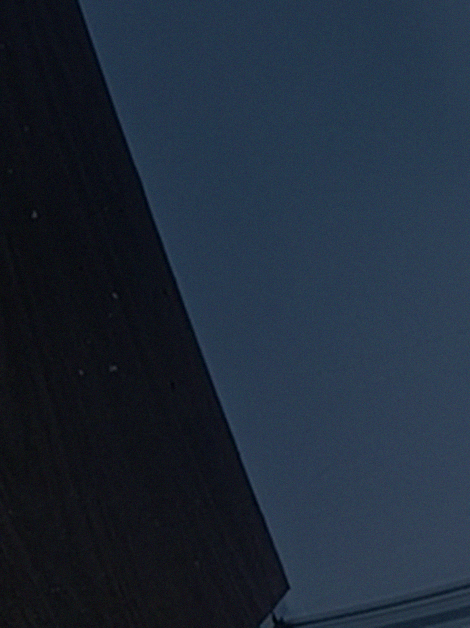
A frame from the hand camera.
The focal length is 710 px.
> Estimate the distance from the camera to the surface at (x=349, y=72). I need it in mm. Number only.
531
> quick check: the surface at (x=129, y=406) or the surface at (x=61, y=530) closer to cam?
surface at (x=61, y=530)
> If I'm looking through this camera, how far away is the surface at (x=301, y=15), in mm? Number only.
543
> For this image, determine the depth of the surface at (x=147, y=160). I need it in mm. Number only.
599
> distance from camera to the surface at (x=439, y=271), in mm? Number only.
517
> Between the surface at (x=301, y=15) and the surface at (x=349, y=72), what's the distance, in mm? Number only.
65
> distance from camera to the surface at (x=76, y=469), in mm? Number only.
396
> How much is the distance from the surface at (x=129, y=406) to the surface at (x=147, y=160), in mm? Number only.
234
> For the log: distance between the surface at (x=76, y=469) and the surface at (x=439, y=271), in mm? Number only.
297
